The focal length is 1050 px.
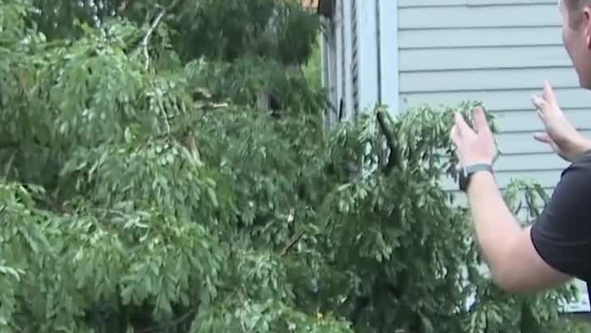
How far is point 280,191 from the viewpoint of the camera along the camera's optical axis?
493 centimetres

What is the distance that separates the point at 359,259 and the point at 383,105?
683 millimetres

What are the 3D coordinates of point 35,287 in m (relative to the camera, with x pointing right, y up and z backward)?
(-0.92, -0.43, -3.71)

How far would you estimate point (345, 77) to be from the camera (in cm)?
885

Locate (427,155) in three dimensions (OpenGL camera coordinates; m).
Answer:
(0.58, 0.05, -4.62)

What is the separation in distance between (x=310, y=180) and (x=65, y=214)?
1.28 metres

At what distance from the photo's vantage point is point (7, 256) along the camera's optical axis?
11.8 ft

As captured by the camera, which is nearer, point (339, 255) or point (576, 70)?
point (576, 70)

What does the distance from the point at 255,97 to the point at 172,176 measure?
3.64m

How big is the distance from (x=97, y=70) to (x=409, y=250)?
1.55 metres

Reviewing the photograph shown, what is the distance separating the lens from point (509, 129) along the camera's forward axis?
617cm

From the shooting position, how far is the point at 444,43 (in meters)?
6.21

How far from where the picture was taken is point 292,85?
26.5 feet

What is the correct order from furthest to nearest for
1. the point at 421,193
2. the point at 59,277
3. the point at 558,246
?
the point at 421,193 → the point at 59,277 → the point at 558,246

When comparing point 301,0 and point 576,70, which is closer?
point 576,70

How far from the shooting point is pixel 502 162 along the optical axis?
6.13m

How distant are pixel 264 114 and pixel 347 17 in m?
3.10

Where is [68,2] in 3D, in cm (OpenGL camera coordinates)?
(-184, 133, -846)

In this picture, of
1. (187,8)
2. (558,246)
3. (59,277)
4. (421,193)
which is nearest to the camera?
(558,246)

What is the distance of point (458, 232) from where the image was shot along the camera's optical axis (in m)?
4.66

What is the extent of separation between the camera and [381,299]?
4.71 metres

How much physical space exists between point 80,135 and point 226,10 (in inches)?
159

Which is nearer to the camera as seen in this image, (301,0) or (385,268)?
(385,268)
